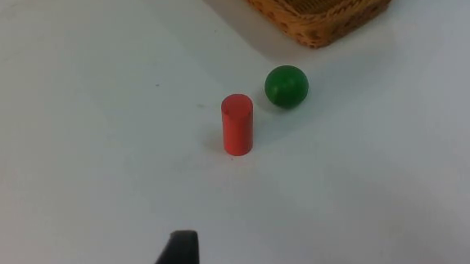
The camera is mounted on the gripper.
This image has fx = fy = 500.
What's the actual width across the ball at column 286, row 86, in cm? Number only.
4.5

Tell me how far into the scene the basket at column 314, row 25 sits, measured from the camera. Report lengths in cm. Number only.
52.1

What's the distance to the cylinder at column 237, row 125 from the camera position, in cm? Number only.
46.1

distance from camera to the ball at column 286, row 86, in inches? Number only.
19.9

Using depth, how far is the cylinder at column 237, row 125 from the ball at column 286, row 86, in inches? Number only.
3.1

